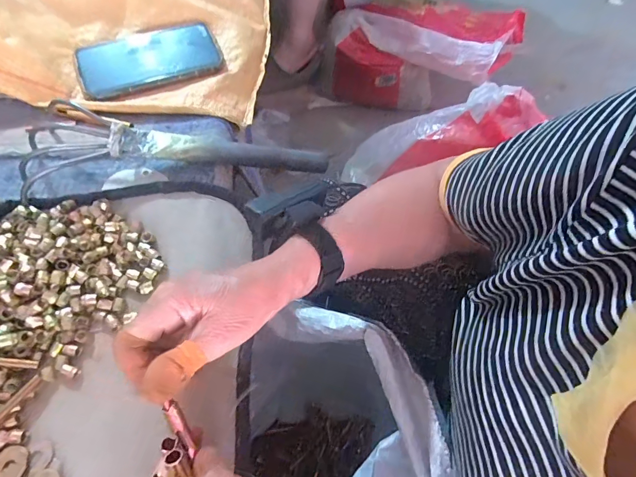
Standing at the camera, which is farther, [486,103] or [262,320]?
[486,103]

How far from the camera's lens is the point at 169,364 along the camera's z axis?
0.750 feet

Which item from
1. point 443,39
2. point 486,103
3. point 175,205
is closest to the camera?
point 175,205

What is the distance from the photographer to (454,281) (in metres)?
0.410

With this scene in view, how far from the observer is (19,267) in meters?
0.314

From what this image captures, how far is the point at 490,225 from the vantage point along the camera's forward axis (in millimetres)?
313

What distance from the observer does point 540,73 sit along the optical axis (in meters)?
1.358

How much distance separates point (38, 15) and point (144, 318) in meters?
0.427

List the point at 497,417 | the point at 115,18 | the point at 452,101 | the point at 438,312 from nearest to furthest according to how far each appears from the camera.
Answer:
the point at 497,417 < the point at 438,312 < the point at 115,18 < the point at 452,101

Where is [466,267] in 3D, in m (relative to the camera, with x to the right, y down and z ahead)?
(0.157, 0.031, 0.409)

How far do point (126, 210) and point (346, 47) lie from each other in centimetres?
82.6

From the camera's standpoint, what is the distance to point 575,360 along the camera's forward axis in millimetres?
223

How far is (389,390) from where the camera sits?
1.268ft

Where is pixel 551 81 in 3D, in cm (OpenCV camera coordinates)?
(84.8, -57.1, 140.6)

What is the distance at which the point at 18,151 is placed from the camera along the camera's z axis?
403 mm

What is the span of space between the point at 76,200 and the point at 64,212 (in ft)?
0.050

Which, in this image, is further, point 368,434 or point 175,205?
point 368,434

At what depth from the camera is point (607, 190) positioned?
214 mm

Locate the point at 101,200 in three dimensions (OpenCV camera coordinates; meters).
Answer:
(-0.204, -0.036, 0.364)

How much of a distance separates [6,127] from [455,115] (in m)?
0.675

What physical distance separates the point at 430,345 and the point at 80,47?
20.85 inches

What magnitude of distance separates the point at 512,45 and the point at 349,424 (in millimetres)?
1180
